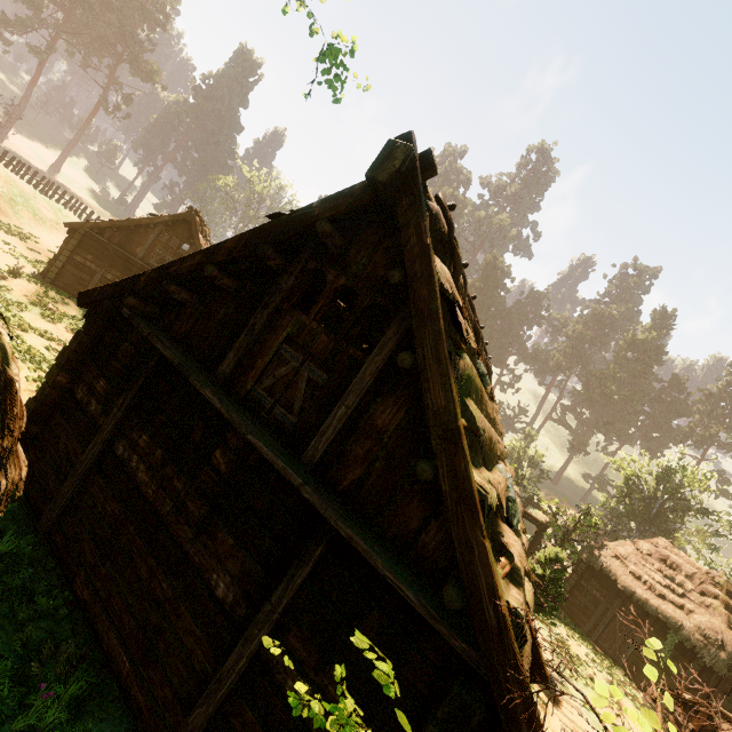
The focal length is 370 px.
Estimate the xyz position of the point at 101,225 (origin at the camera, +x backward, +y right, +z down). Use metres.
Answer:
(-20.33, -14.71, -7.78)

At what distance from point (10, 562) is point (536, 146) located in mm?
93309

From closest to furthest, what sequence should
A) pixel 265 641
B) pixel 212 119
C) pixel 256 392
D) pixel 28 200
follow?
pixel 265 641
pixel 256 392
pixel 28 200
pixel 212 119

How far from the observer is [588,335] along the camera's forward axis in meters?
59.4

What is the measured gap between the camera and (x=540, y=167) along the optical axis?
75.8 metres

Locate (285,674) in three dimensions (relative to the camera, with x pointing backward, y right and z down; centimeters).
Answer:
(-401, -88, 338)

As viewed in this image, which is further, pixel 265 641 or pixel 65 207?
pixel 65 207

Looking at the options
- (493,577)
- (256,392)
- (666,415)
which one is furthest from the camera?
(666,415)

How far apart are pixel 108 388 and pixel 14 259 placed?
70.4 feet

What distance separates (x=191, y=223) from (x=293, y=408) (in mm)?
20912

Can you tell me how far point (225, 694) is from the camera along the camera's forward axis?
4129 millimetres

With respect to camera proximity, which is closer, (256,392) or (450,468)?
(450,468)

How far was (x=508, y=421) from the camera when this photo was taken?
209 ft

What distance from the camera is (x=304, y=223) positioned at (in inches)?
204

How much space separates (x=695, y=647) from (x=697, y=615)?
126 cm

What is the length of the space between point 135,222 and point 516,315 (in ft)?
196

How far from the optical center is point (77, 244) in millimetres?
20203

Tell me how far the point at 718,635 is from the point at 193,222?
3261 cm

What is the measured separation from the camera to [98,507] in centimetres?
568

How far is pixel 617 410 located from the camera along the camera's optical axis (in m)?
57.5

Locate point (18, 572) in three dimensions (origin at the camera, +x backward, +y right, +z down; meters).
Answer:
(-5.28, -5.01, 2.98)

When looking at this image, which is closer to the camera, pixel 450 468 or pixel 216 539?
pixel 450 468

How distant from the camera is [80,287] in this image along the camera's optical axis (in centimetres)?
2088
